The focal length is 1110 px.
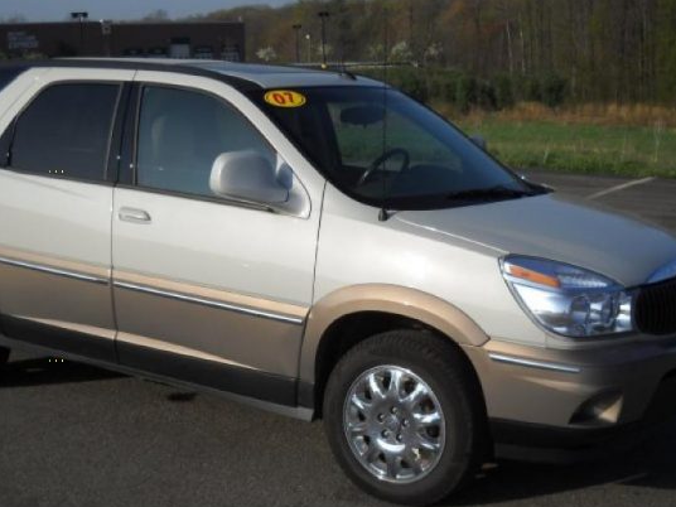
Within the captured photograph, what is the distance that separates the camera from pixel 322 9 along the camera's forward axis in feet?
24.3

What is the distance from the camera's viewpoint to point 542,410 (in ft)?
15.0

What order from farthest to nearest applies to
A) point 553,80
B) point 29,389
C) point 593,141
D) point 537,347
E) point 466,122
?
point 553,80, point 466,122, point 593,141, point 29,389, point 537,347

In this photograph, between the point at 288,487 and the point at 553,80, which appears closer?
the point at 288,487

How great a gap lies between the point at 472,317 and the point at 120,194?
2059mm

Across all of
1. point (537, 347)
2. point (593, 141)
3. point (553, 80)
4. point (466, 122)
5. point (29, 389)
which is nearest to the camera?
point (537, 347)

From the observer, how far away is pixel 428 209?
16.9 ft

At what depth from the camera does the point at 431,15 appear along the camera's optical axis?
9893 mm

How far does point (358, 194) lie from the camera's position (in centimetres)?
516

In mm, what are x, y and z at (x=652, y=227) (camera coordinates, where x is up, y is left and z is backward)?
(126, -1548, -5551)

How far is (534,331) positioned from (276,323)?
48.4 inches

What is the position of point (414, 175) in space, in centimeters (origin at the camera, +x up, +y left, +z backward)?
(38, -38, -557)

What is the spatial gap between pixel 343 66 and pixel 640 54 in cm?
4958

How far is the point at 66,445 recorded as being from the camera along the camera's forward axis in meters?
5.58

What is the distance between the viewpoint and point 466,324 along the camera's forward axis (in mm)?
4668

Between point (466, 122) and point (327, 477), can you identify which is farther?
point (466, 122)

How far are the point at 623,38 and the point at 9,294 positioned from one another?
5191 cm

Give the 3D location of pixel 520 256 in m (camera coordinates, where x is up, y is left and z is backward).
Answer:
(-0.01, -0.76, -4.69)

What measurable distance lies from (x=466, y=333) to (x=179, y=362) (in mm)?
1595

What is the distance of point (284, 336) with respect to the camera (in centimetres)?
514

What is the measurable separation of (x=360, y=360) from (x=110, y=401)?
2.02 metres

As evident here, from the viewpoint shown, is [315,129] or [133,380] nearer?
[315,129]

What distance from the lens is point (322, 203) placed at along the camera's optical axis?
5099mm
